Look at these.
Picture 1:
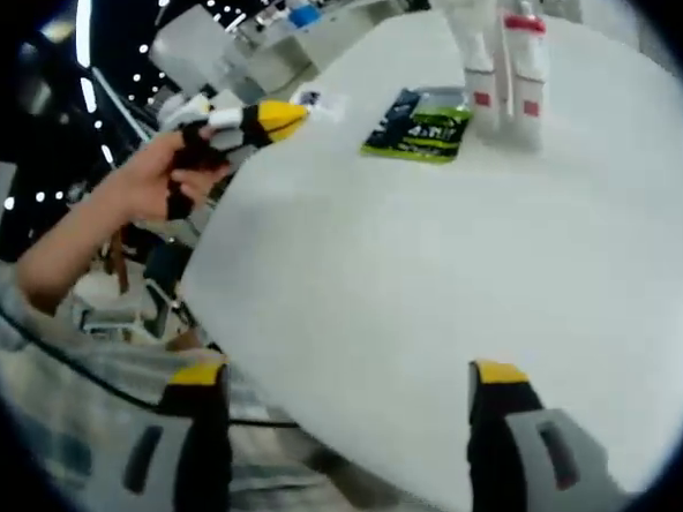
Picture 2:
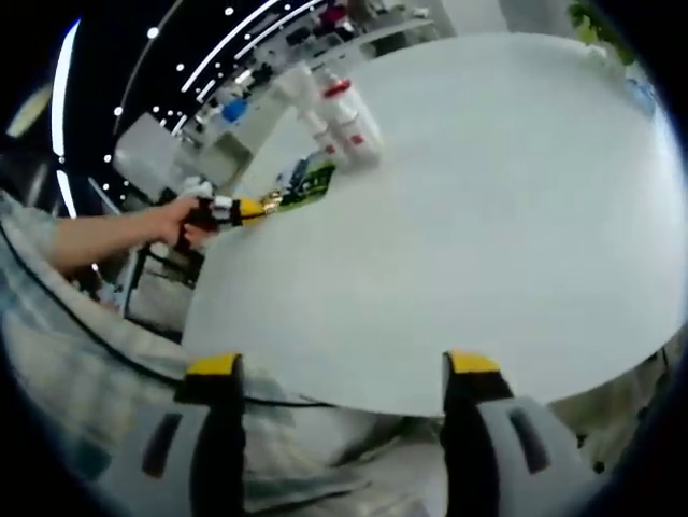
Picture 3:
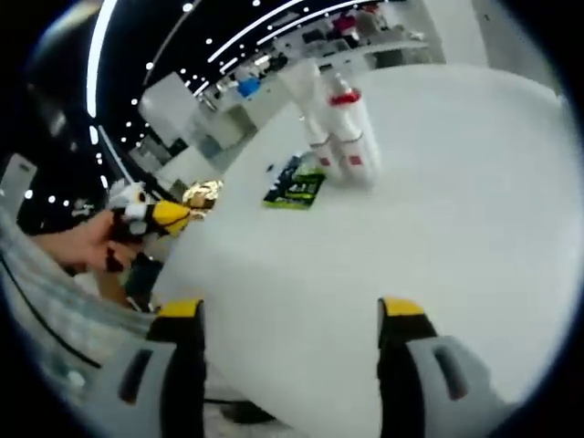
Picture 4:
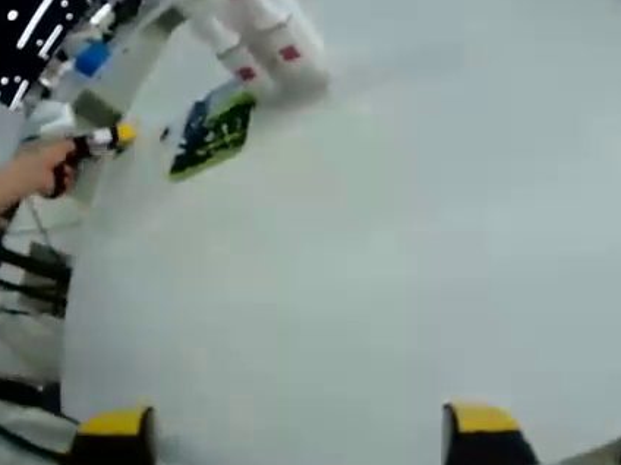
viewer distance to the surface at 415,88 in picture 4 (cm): 22.3
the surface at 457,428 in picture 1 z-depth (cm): 11.7
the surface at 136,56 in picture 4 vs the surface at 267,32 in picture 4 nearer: surface at 267,32 in picture 4
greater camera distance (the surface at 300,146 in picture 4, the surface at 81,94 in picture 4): surface at 81,94 in picture 4
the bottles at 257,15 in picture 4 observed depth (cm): 20.4
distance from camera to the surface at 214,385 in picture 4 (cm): 19.1
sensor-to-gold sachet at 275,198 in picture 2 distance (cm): 42.8
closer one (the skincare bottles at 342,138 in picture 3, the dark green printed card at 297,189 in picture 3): skincare bottles
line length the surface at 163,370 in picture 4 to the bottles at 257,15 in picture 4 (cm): 31.0
